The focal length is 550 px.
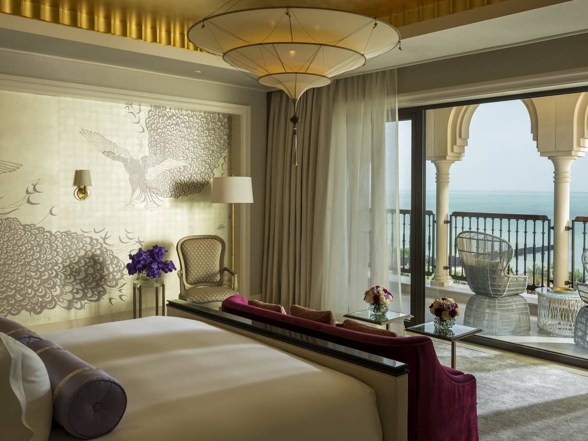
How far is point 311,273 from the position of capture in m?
5.96

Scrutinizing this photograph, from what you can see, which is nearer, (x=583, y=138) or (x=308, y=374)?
(x=308, y=374)

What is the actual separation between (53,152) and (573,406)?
461 cm

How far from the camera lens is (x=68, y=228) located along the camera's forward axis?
5131 millimetres

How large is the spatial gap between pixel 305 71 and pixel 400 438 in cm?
195

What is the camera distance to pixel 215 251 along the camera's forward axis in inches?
233

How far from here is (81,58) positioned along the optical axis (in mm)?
4986

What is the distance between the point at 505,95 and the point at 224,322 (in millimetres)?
3127

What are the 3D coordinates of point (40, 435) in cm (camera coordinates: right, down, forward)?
(-80, 68, 179)

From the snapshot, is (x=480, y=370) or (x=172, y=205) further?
(x=172, y=205)

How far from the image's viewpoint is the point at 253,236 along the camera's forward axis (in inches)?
256

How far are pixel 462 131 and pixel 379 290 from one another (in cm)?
238

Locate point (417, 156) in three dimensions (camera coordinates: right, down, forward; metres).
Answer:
(1.21, -0.62, 5.35)

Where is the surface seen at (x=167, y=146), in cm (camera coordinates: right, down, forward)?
(-131, -77, 579)

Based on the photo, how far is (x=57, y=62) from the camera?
16.1 ft

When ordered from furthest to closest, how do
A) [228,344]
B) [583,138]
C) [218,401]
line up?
[583,138], [228,344], [218,401]

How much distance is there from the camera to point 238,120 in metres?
6.30

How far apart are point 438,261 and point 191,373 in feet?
13.5

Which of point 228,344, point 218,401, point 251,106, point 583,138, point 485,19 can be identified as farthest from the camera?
point 251,106

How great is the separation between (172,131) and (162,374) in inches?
151

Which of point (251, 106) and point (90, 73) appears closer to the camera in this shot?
point (90, 73)

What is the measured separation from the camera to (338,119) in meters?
5.70

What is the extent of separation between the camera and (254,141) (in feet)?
21.0
